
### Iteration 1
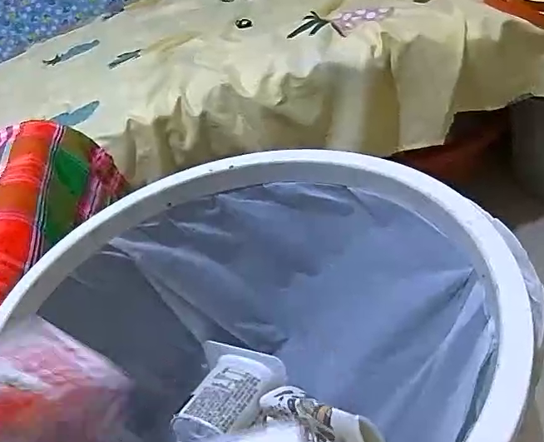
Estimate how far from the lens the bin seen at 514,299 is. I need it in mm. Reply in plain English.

The camera is 161 mm from the bin seen at 514,299.

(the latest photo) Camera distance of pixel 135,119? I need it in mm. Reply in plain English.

The depth is 618 mm.


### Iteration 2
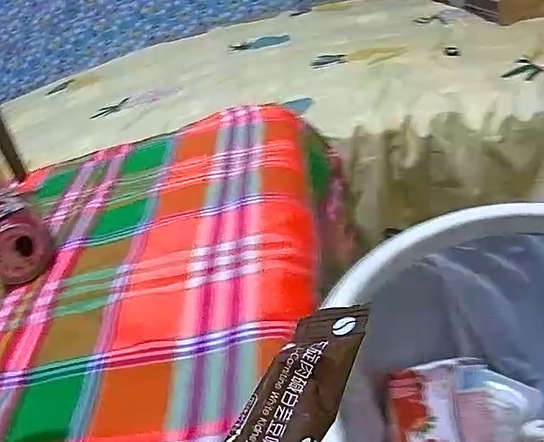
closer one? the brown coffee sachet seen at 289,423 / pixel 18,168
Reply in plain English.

The brown coffee sachet seen at 289,423 is the nearer one.

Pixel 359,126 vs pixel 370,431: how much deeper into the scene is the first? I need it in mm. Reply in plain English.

Roughly 398 mm farther from the camera.

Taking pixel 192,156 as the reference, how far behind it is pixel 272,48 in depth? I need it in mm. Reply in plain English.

By about 712 mm.

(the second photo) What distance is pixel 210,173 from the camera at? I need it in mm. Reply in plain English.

Roughly 424 mm.

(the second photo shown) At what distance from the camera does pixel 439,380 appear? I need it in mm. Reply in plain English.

Approximately 265 mm.

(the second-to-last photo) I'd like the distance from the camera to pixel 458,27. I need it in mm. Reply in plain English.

Pixel 458,27 sits about 677 mm away.

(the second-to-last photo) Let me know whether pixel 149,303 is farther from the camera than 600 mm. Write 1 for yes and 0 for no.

0

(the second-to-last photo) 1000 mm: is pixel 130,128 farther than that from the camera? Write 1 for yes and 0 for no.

0

